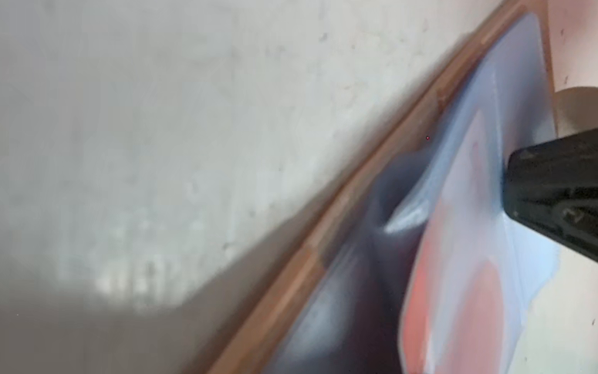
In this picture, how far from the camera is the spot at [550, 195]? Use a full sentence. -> The estimated depth of the spot at [550, 195] from the camera is 5 inches.
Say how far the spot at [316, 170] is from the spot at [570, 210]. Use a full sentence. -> distance from the spot at [316, 170] to the spot at [570, 210] is roughly 3 inches
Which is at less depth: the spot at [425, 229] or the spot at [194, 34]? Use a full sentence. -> Between the spot at [425, 229] and the spot at [194, 34], the one closer to the camera is the spot at [194, 34].
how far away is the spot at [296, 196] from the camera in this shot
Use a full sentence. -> The spot at [296, 196] lies at roughly 3 inches from the camera.
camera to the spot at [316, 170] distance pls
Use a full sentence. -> The distance between the camera and the spot at [316, 170] comes out to 3 inches.
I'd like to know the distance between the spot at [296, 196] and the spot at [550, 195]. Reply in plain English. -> Straight-line distance, the spot at [296, 196] to the spot at [550, 195]: 3 inches.
